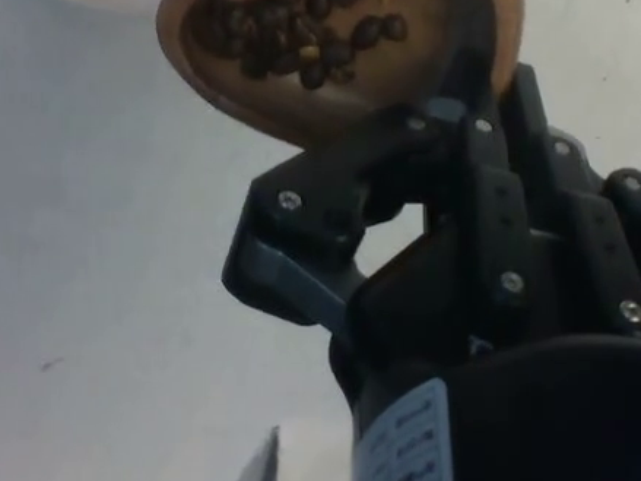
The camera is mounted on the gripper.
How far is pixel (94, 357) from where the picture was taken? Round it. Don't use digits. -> Fifty-five centimetres
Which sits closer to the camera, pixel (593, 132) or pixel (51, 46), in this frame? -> Pixel (51, 46)
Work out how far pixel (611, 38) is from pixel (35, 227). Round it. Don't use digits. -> Thirty-three centimetres
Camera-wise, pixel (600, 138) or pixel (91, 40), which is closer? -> Pixel (91, 40)
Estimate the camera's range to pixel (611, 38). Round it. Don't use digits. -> Forty-seven centimetres
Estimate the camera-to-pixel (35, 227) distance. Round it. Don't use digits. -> Forty-nine centimetres
